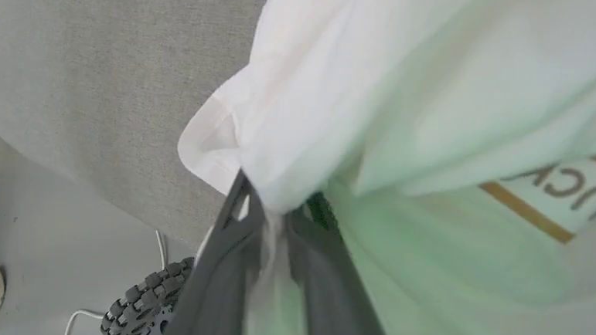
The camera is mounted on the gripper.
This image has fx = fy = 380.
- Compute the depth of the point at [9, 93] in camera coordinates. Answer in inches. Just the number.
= 16.8
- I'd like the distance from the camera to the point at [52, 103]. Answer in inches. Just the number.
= 14.8
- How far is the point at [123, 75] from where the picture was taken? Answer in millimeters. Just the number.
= 305
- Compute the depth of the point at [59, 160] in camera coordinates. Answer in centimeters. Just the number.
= 39.2
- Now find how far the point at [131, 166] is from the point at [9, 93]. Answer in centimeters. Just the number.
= 24.6
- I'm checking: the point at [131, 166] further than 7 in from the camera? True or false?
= true
